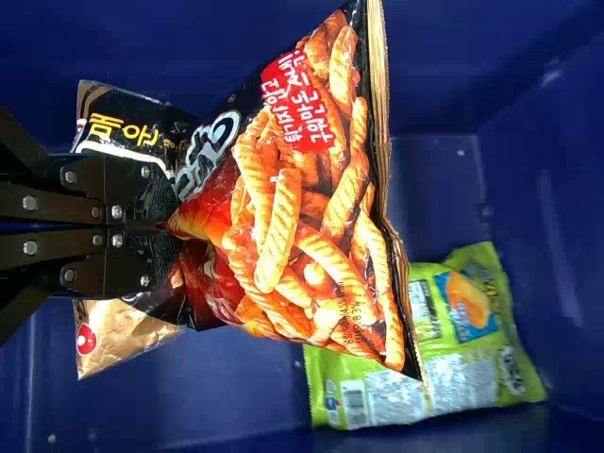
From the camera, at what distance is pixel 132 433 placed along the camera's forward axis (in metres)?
0.249

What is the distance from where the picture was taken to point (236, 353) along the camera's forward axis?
26.5cm

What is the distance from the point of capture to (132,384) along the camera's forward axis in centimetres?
25.4

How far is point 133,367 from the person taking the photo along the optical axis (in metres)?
0.256

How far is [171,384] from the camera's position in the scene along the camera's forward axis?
0.257 m

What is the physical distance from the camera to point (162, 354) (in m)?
0.260

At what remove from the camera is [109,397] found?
0.252 meters

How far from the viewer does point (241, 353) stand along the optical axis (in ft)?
0.870
